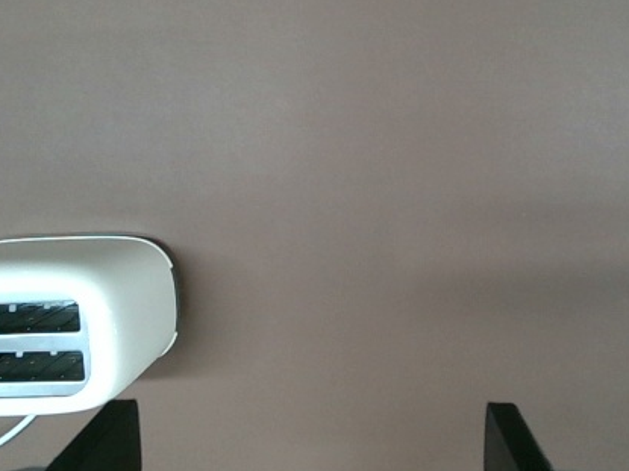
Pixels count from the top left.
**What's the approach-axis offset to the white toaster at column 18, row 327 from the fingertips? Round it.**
33 centimeters.

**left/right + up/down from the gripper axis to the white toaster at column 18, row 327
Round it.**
27 centimeters left / 6 centimeters down.

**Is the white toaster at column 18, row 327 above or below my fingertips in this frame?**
Above.

